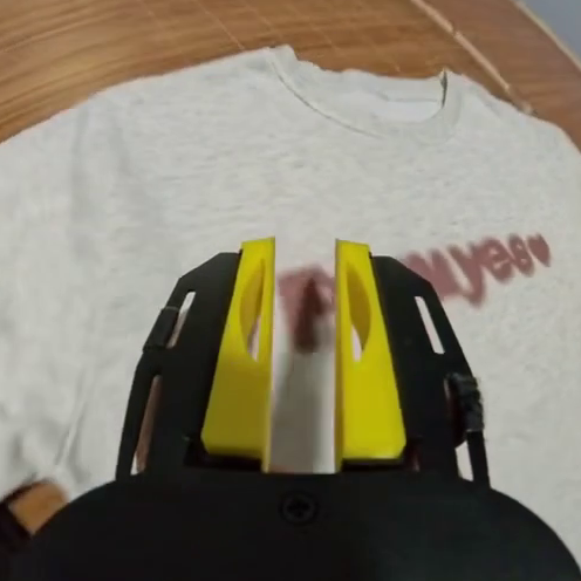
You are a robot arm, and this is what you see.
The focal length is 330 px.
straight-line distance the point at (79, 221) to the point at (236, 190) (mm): 117
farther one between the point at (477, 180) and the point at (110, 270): point at (477, 180)
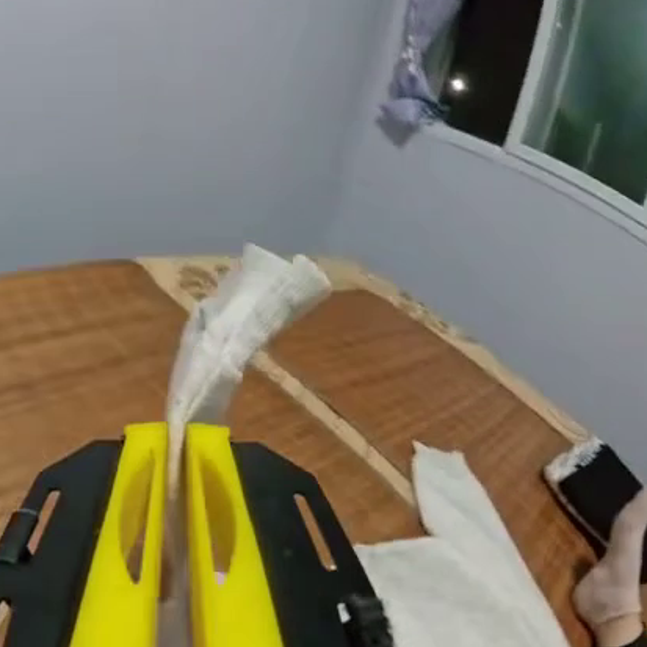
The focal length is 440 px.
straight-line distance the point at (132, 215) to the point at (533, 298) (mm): 2043
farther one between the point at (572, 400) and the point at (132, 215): point at (572, 400)
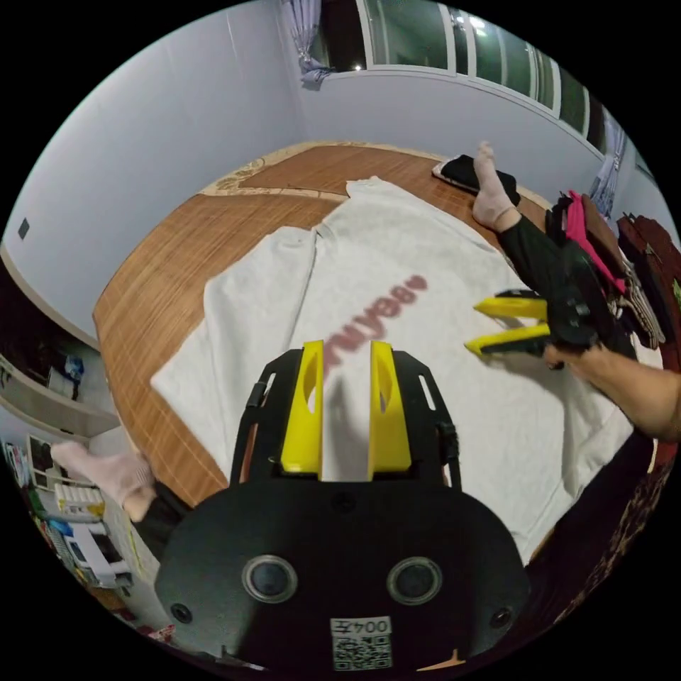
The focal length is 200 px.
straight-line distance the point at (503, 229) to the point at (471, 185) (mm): 338
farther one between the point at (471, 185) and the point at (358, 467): point at (471, 185)
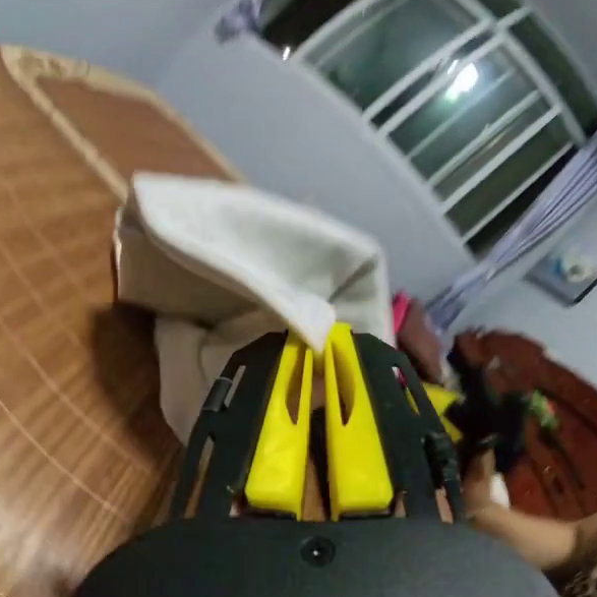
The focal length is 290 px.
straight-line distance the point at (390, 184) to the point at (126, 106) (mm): 1982
